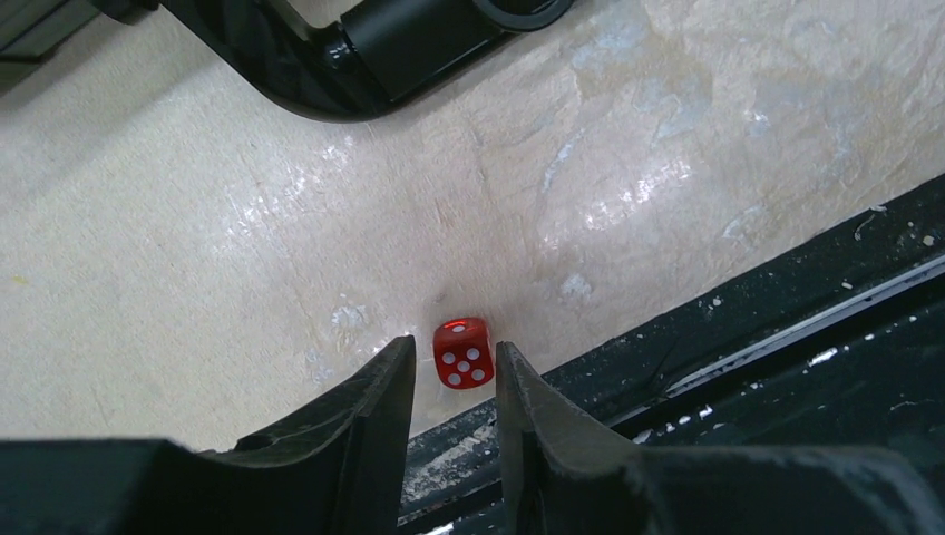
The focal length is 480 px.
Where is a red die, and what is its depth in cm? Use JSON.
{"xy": [460, 337], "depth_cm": 14.9}
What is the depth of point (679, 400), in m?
0.178
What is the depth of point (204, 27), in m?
0.100
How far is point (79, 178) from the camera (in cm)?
14.7
